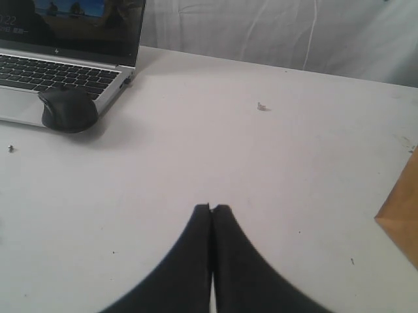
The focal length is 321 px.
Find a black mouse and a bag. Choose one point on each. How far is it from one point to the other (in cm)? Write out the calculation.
Black mouse: at (67, 110), depth ~ 42.1 cm
Bag: at (401, 222), depth ~ 34.0 cm
Difference across the image ~ 40.5 cm
Depth difference = 42.1 - 34.0 = 8.1 cm
Distance = sqrt(difference across the image**2 + depth difference**2) = sqrt(40.5**2 + 8.1**2) = 41.3 cm
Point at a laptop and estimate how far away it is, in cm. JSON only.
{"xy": [66, 59], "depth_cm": 60.4}
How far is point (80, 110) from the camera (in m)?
0.428
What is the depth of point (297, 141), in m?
0.487
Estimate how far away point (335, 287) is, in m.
0.300
